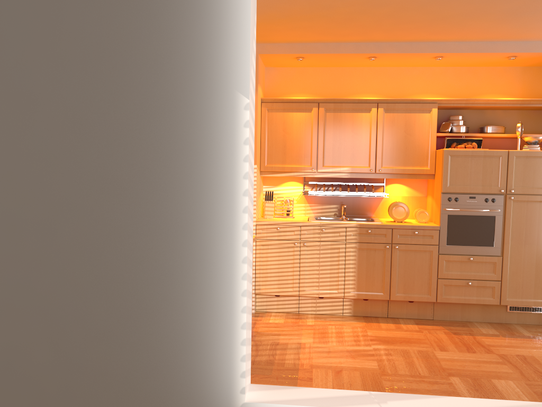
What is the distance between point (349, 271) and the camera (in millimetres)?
4668

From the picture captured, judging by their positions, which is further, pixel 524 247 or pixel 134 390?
pixel 524 247

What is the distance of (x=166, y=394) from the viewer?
1.19 meters

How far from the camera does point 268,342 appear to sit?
158 inches

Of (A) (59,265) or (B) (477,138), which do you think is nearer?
(A) (59,265)

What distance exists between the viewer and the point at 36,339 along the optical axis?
1211 mm

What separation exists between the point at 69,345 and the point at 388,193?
173 inches

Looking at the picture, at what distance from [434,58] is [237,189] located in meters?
4.14

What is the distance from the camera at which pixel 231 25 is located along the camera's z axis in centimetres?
111

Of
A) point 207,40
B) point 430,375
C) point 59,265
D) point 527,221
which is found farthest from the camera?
point 527,221

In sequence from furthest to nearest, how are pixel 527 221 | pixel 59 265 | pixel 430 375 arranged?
1. pixel 527 221
2. pixel 430 375
3. pixel 59 265

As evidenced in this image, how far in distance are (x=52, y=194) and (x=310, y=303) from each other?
3911mm

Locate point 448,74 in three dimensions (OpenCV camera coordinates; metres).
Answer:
(1.89, -1.37, 5.02)

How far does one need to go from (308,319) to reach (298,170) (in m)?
1.52

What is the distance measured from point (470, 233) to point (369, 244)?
3.17ft

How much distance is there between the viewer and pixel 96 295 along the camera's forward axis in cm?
119

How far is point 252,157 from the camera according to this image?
3.89ft

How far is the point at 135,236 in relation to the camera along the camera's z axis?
3.82 ft

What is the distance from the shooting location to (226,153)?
1129mm

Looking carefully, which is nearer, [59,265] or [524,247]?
[59,265]

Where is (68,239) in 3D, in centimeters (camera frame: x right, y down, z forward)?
(-51, 9, 118)

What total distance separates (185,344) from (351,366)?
2.66m

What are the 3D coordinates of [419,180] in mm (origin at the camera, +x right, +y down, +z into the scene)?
(1620, -246, 5123)
